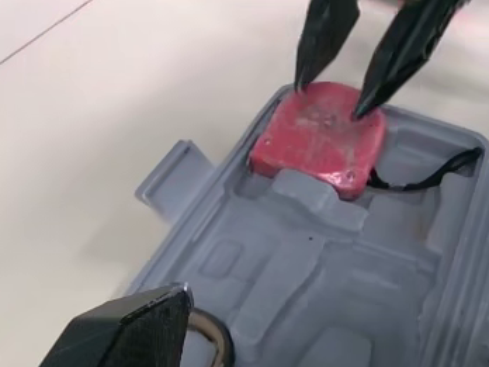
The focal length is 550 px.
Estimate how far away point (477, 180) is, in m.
0.268
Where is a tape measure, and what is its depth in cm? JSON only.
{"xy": [319, 138], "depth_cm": 27.7}
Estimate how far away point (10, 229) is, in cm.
25.8
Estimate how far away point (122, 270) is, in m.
0.246
